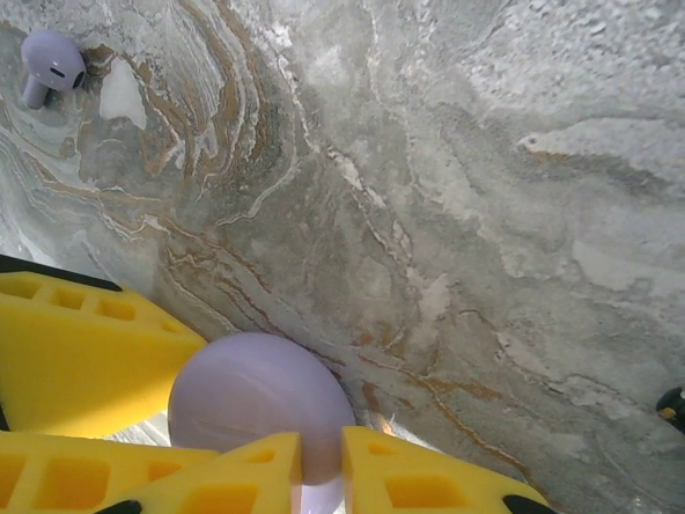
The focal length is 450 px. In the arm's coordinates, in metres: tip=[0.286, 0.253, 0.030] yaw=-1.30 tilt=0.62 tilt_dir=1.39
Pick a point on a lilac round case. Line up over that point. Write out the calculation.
Lilac round case: pixel (251, 387)
Going straight down, the gripper lands at: (321, 449)
Offset right in the picture ≈ -0.016 m
Offset up in the picture ≈ 0.011 m
Picture right, in the arm's axes = (cos(yaw), sin(yaw)) = (cos(-1.30), sin(-1.30)) = (0.267, -0.964)
Picture up, in the arm's axes = (-sin(yaw), cos(yaw)) = (0.964, 0.267)
Move = offset right × picture right + offset up × picture up = -0.016 × (0.267, -0.964) + 0.011 × (0.964, 0.267) = (0.006, 0.018) m
New position = tip + move = (0.286, 0.253) + (0.006, 0.018) = (0.292, 0.271) m
Distance to move = √(0.006² + 0.018²) = 0.019 m
Lined up to begin with (within 0.02 m)? 0.019 < 0.02, so yes
